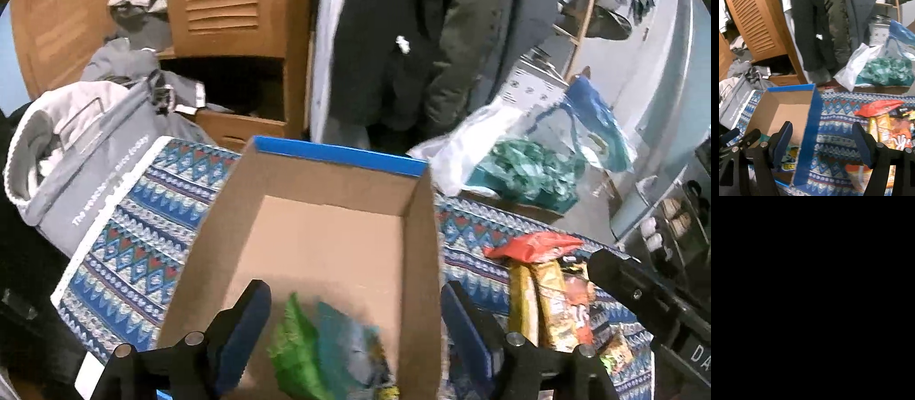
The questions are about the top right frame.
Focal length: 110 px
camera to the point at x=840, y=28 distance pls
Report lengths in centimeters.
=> 38 cm
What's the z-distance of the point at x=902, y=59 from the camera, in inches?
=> 13 in
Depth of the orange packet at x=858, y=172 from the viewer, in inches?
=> 7 in
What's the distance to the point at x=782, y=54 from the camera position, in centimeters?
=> 70 cm
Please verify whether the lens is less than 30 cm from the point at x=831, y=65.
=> no
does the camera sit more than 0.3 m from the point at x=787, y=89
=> yes
